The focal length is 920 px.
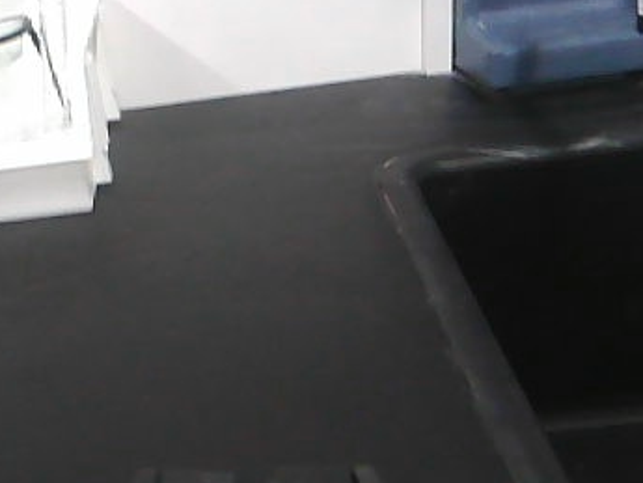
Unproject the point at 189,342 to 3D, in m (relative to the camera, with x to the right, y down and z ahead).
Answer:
(-0.077, 0.059, 0.531)

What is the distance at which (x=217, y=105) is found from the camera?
2.742 feet

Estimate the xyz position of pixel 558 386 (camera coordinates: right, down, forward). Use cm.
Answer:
(21.4, 13.3, 85.3)

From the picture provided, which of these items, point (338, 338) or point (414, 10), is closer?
point (338, 338)

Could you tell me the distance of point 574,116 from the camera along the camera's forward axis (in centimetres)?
77.1

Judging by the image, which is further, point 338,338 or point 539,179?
point 539,179

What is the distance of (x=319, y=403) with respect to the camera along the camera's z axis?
0.482 m

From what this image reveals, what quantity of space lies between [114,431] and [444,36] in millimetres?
533

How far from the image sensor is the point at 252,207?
0.652m

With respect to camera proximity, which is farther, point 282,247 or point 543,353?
point 543,353

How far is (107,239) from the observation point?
0.627 m

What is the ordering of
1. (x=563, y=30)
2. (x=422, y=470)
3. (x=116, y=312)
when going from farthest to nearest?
1. (x=563, y=30)
2. (x=116, y=312)
3. (x=422, y=470)

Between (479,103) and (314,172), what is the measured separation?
180 mm

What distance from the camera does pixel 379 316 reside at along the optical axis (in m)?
0.547

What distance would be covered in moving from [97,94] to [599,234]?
1.375ft

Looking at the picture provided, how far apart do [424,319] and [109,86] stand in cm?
42.6

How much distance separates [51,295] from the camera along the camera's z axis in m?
0.572

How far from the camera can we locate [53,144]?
639 millimetres

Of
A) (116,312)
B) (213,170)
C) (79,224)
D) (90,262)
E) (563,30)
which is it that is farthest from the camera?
(563,30)

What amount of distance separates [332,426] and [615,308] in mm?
433

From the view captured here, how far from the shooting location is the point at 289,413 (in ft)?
1.565

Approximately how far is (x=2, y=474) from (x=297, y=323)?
18.7cm

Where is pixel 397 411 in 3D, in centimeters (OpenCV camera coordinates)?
(3.9, 8.8, 47.6)
